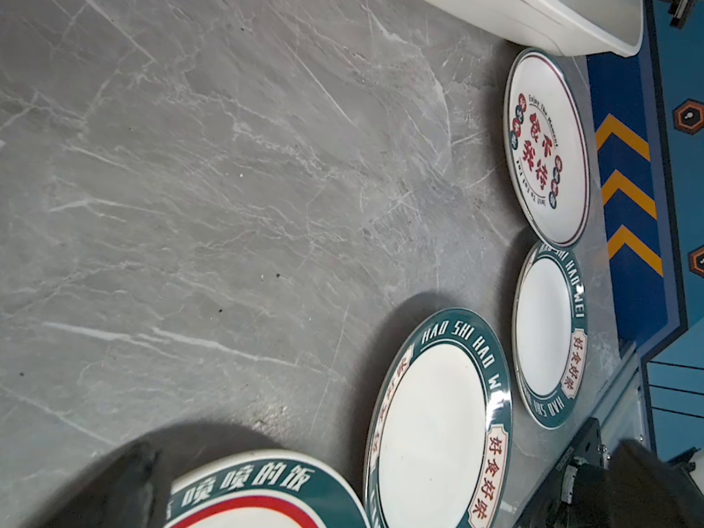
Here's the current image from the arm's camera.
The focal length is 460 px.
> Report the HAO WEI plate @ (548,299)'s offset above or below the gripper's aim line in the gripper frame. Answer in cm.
22.4 cm down.
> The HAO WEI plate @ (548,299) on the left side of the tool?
No.
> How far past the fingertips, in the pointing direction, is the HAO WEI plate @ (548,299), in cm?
34.3 cm.
